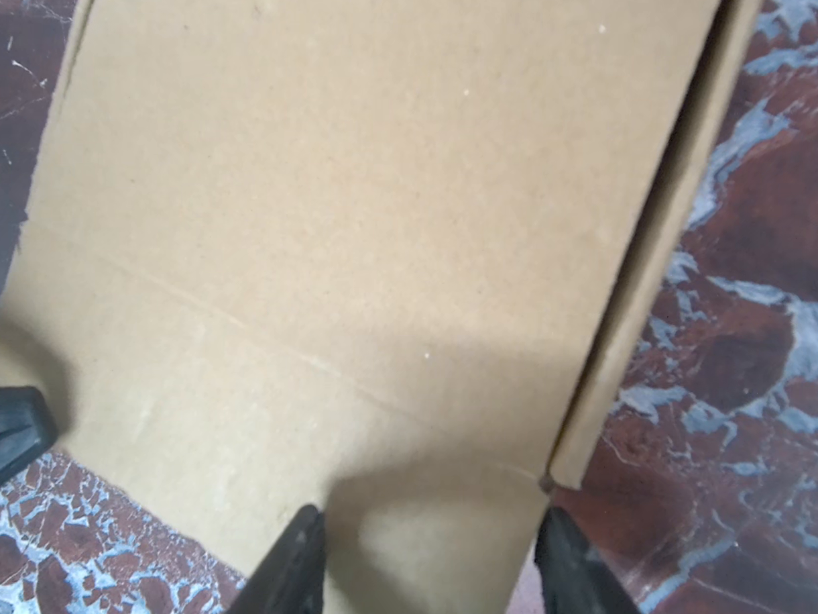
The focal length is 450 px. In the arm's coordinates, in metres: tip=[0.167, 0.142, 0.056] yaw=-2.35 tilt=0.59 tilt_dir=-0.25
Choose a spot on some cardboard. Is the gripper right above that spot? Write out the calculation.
Cardboard: pixel (381, 70)
Spot straight below the gripper: (419, 528)
Offset right in the image ≈ -0.008 m
Offset up in the image ≈ 0.089 m
Image right, in the arm's axes = (cos(yaw), sin(yaw)) = (cos(-2.35), sin(-2.35)) = (-0.703, -0.711)
Image up, in the arm's axes = (-sin(yaw), cos(yaw)) = (0.711, -0.703)
Move = offset right × image right + offset up × image up = -0.008 × (-0.703, -0.711) + 0.089 × (0.711, -0.703) = (0.069, -0.057) m
Target = tip + move = (0.167, 0.142) + (0.069, -0.057) = (0.236, 0.085) m
Distance to move = √(0.069² + (-0.057)²) = 0.089 m
Lined up (within 0.02 m)? 0.089 ≥ 0.02, so no
